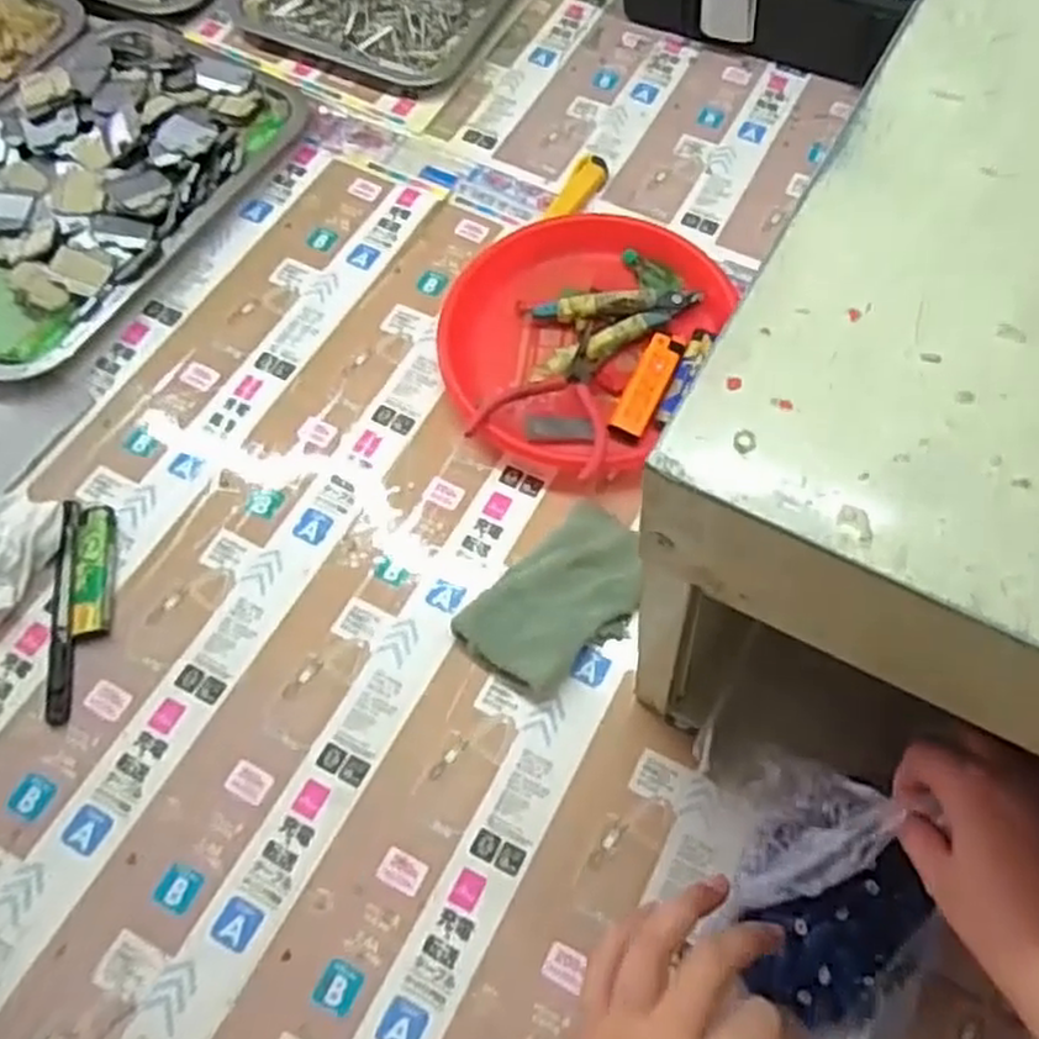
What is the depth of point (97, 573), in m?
0.524
